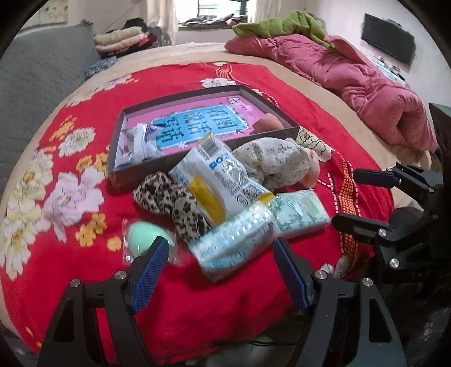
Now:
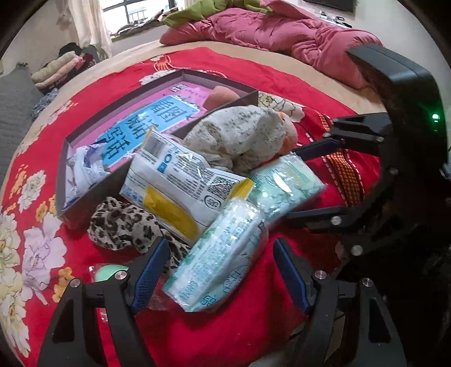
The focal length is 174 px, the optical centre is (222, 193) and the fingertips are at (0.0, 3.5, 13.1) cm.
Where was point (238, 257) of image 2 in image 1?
[248, 240]
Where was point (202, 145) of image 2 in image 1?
[246, 159]
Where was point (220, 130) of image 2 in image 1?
[262, 152]
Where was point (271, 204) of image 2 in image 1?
[287, 220]
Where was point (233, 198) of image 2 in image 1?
[257, 201]
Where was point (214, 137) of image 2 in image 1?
[256, 156]
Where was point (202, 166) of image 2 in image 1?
[242, 174]
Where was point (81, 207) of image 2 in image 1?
[130, 172]
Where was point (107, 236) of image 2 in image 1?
[154, 200]
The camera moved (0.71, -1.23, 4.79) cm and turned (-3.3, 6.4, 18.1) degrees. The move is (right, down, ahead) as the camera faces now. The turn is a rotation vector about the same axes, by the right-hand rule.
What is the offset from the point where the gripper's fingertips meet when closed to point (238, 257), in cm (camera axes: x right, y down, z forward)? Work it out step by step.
Same point in image 1: (248, 240)
Lens distortion: small
Corrected for the turn = (248, 240) rotated by (3.3, -6.4, -18.1) degrees = (240, 222)
Disparity in y = 222 - 257 = -35 px
Pixels from centre = 222 - 193 = 29 px
Depth = (focal length · move down - pixels from centre · move ahead) / disparity = (174 · (-1.23) - 29 · 4.79) / (-35) = (-214.02 - 138.91) / (-35) = -352.93 / (-35) = 10.1 cm
Right of the camera ≈ 1.0 cm
Down from the camera ≈ 3.9 cm
Offset = (right, down, depth) - fingertips = (1.0, 3.9, 10.1) - (0.0, 3.5, 13.1) = (1.0, 0.4, -3.0) cm
Is that point where the fingertips would close? maybe
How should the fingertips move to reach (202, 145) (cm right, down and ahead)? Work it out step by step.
Same point in image 1: (246, 159)
Lens distortion: too large to triangulate
Depth by eye ≈ 13.0 cm
Right of the camera ≈ -1.6 cm
Down from the camera ≈ -3.7 cm
Offset = (right, down, depth) - fingertips = (-1.6, -3.7, 13.0) - (0.0, 3.5, 13.1) = (-1.6, -7.2, -0.1) cm
Is that point where the fingertips would close? no
